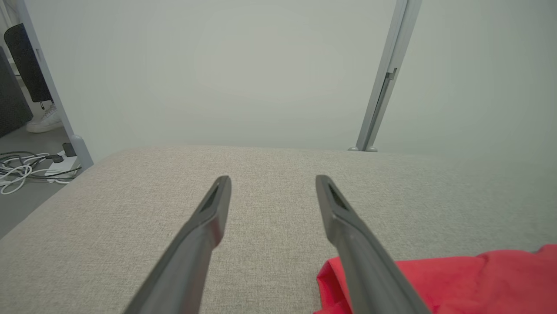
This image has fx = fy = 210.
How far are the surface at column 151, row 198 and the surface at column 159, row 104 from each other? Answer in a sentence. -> Measured in 3D, the distance from the surface at column 151, row 198 to the surface at column 159, row 104 is 49.4 cm.
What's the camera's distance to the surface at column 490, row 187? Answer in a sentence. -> The surface at column 490, row 187 appears at a camera distance of 35.1 cm.
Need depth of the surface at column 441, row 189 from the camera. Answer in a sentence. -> The depth of the surface at column 441, row 189 is 33.3 cm.
